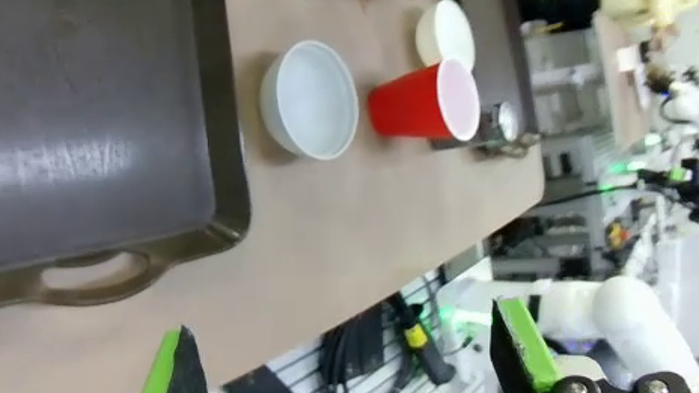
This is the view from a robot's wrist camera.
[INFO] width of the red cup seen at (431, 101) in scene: 3.1 inches
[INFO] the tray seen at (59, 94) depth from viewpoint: 15.0 inches
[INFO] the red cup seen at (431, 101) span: 5.5 inches
